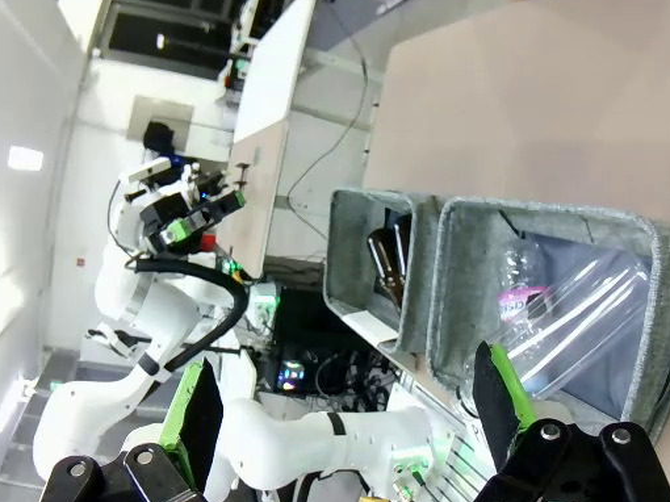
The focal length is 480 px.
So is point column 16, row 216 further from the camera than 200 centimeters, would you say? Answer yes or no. yes
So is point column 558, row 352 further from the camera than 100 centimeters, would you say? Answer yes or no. no
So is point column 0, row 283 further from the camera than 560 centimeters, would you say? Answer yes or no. no
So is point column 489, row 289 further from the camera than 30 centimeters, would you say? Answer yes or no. yes
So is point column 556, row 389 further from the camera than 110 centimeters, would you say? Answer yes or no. no
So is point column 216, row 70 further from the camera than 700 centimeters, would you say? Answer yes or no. no
